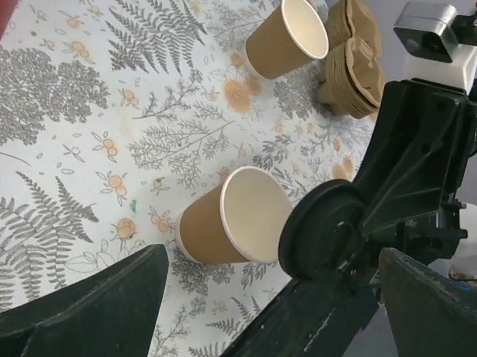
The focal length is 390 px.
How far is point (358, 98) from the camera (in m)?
0.592
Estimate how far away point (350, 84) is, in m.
0.581
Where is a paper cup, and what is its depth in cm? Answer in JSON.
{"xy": [290, 38], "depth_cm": 46.6}
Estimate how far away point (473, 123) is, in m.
0.303
